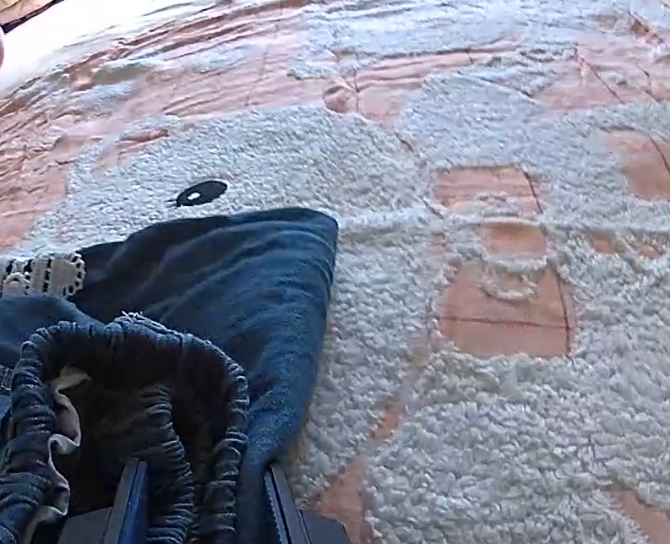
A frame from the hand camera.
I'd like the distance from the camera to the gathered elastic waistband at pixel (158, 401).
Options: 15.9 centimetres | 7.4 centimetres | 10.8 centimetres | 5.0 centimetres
10.8 centimetres
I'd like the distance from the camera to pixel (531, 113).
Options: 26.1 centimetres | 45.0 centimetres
26.1 centimetres
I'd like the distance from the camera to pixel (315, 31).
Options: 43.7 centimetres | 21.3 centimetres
43.7 centimetres
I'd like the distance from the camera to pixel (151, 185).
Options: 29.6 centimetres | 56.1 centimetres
29.6 centimetres
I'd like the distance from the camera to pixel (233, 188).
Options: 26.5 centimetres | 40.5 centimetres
26.5 centimetres
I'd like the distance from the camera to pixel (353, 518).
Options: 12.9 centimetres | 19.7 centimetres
12.9 centimetres
